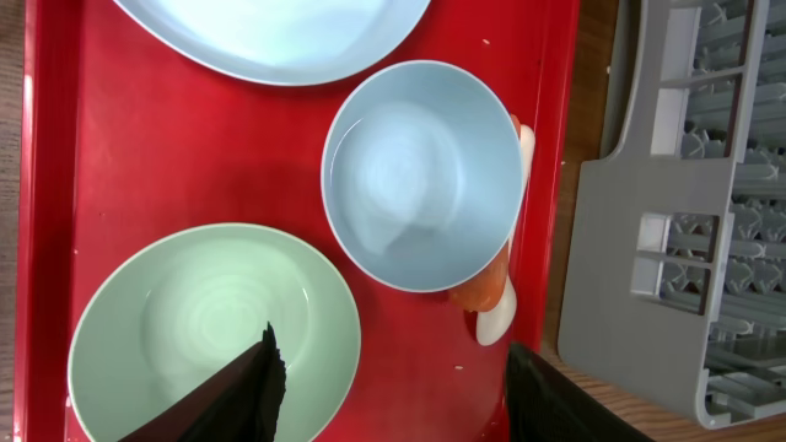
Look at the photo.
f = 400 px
Lateral offset, tool tip to the pale green bowl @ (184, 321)?
Options: right: 10.9 cm | left: 10.9 cm
=> left: 10.9 cm
In this picture, the red tray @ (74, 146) is left of the gripper or right?
Options: right | left
=> left
Advance the TCP 5.9 cm along its approach direction: would it remain short of the pale green bowl?
Options: No | Yes
=> Yes
Give the vertical distance between the gripper's pointing direction and the red tray in the hand-mounted camera view.
Options: down: 2.3 cm | up: 2.3 cm
=> up: 2.3 cm
